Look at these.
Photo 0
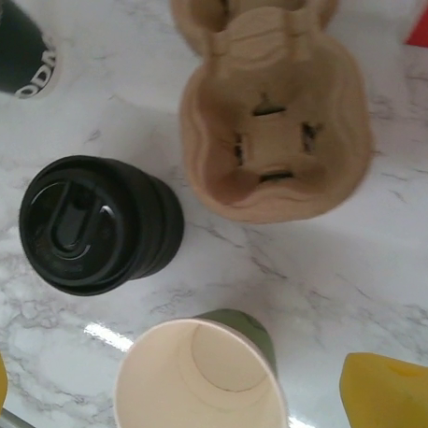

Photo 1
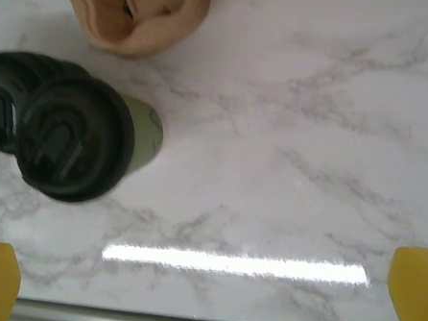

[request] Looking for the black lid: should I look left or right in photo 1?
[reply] left
